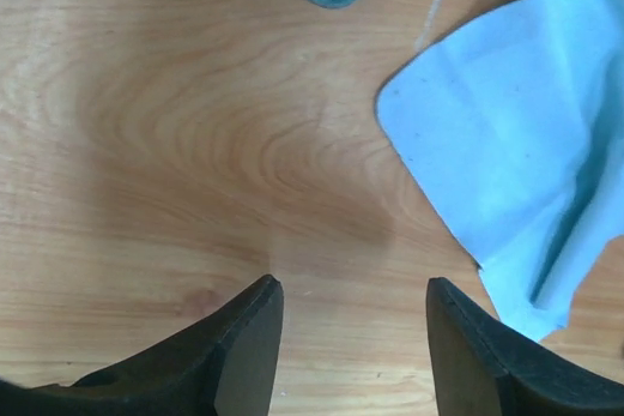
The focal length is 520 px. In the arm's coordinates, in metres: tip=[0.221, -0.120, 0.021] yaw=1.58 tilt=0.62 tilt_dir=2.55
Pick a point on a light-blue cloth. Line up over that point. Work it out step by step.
Light-blue cloth: at (541, 113)
Spot straight below the gripper: (336, 263)
Error right in the image ≈ 0.067 m
Error up in the image ≈ 0.044 m
Image right, in the arm's axes = (cos(yaw), sin(yaw)) = (cos(1.58), sin(1.58)) = (-0.009, 1.000)
Image up, in the arm's axes = (-sin(yaw), cos(yaw)) = (-1.000, -0.009)
Move = error right · image right + error up · image up = 0.067 · (-0.009, 1.000) + 0.044 · (-1.000, -0.009) = (-0.045, 0.067) m
Goal = tip + move = (0.221, -0.120) + (-0.045, 0.067) = (0.176, -0.053) m
Length of the move = √((-0.045)² + 0.067²) = 0.081 m
Already lined up (within 0.02 m)? 0.081 ≥ 0.02, so no
